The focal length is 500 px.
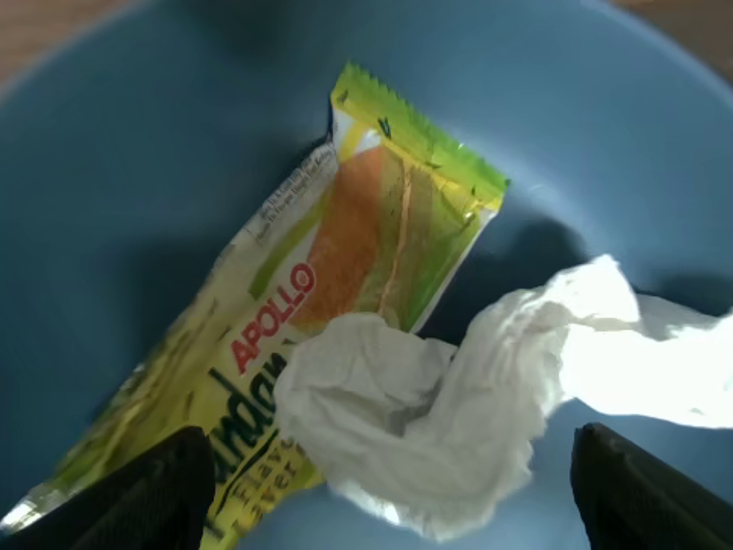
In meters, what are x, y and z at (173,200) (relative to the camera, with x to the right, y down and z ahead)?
(-0.048, -0.018, 0.125)

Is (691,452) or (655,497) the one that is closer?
(655,497)

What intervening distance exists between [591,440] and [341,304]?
6.5cm

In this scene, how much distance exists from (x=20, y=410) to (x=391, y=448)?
81 mm

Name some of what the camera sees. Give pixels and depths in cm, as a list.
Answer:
- yellow-green wrapper (355, 258): 12.7 cm
- blue plate (34, 214): 10.4 cm
- crumpled tissue (507, 382): 11.5 cm

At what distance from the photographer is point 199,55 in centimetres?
11.0

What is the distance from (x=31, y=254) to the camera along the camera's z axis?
0.349 ft

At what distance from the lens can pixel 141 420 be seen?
106 mm

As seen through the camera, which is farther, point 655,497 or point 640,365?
point 640,365

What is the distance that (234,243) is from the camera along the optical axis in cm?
12.2

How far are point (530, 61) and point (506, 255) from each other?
5.2 cm

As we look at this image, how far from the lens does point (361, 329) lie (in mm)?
121

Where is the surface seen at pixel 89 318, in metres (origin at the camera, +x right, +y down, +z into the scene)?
(-0.066, 0.010, 0.120)

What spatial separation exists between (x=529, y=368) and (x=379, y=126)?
0.072 meters

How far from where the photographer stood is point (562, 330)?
0.115 meters

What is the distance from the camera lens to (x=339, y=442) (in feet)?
0.375

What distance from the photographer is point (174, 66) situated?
109 mm
